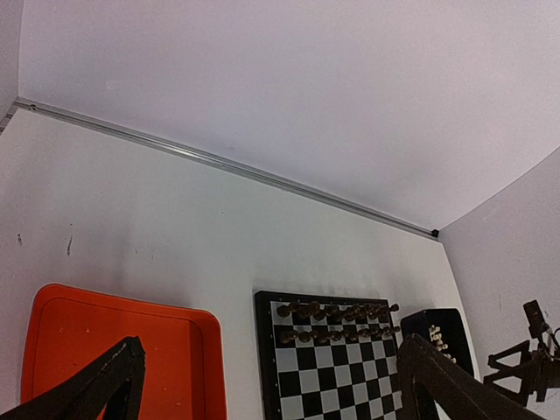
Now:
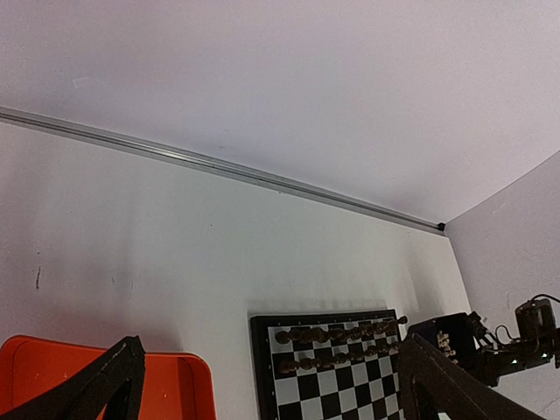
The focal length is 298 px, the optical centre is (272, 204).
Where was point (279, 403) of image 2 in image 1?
[279, 370]
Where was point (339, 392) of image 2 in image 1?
[334, 367]
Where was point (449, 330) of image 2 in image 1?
[440, 323]
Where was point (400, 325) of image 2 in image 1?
[392, 313]
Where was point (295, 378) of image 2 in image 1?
[294, 349]
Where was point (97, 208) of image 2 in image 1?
[124, 191]
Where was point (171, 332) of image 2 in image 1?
[184, 299]
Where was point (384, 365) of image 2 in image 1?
[377, 348]
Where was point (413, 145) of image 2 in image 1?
[402, 150]
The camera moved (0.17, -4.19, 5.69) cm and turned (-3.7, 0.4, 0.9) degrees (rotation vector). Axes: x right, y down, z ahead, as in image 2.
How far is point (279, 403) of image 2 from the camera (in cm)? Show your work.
In image 1: (279, 370)
Lens distortion: too large to triangulate
Depth by eye ≈ 28.5 cm
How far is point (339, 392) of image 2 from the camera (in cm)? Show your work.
In image 1: (334, 367)
Lens distortion: too large to triangulate
Depth by eye ≈ 33.0 cm
